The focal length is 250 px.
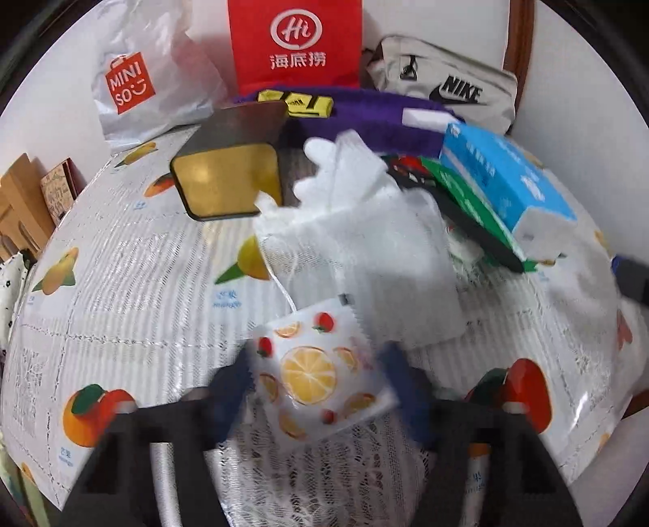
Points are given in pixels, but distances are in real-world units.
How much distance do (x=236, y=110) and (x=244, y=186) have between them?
9.5cm

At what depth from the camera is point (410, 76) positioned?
322 millimetres

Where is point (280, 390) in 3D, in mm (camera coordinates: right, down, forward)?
(-18, 49, 103)

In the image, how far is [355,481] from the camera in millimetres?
85

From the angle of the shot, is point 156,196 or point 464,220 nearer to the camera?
point 464,220

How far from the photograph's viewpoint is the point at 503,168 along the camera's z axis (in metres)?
0.148

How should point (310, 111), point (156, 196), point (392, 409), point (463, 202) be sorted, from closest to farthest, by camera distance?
point (392, 409)
point (463, 202)
point (156, 196)
point (310, 111)

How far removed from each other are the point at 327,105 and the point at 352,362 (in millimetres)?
340

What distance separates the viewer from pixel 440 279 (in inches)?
5.71

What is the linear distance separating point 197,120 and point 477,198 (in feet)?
1.420

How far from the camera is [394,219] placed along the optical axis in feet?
0.410

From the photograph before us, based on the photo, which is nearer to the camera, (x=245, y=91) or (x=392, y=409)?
(x=392, y=409)

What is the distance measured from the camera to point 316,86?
341 millimetres

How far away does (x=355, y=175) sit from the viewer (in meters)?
0.126

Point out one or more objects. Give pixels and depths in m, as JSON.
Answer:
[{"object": "fruit-print packet", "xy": [316, 371], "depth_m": 0.105}]

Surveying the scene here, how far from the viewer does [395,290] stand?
0.472ft

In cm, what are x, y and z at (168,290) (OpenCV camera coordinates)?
(-9.9, 0.5, 14.2)

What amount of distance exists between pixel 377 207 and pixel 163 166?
285 millimetres
